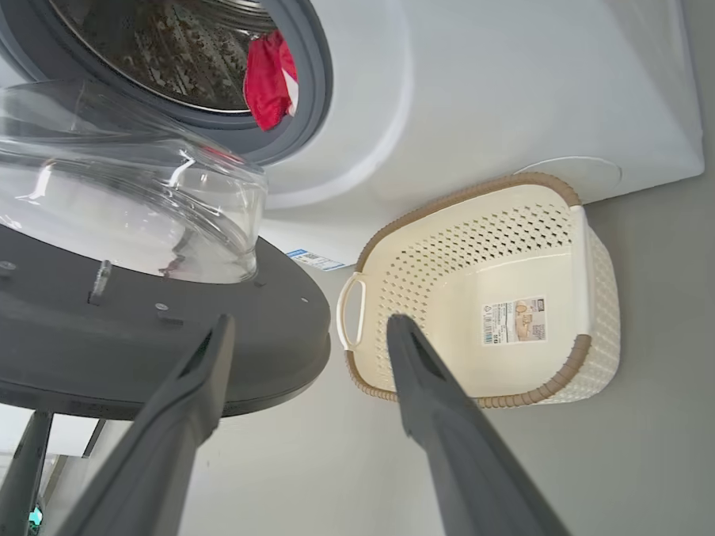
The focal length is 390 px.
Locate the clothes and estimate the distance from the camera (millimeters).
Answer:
(271, 81), 434 millimeters

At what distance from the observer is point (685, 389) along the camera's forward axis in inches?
14.68

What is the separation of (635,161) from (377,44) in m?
0.254

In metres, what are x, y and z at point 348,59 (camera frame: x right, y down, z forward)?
(-0.007, -0.169, 0.314)

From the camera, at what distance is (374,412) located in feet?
2.036

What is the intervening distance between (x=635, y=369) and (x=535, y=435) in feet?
0.388

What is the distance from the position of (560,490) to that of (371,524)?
0.863 feet

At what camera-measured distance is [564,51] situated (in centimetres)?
27.3

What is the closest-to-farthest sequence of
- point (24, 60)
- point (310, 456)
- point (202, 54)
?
point (24, 60) → point (202, 54) → point (310, 456)

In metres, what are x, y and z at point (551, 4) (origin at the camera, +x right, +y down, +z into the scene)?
(0.114, -0.156, 0.242)

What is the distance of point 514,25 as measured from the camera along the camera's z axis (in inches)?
10.13

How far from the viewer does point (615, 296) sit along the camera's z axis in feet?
1.316

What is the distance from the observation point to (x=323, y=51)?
0.309m

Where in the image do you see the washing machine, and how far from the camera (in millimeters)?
(505, 96), 317 millimeters

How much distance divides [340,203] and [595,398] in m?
0.349

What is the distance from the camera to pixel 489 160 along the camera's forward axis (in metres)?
0.396

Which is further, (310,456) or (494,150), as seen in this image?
(310,456)

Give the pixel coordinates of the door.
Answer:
[29, 317]

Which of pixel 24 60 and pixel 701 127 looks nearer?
pixel 24 60

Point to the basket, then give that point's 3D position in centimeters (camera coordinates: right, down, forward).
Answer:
(595, 309), at (17.1, 3.0, 30.8)

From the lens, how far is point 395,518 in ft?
1.720
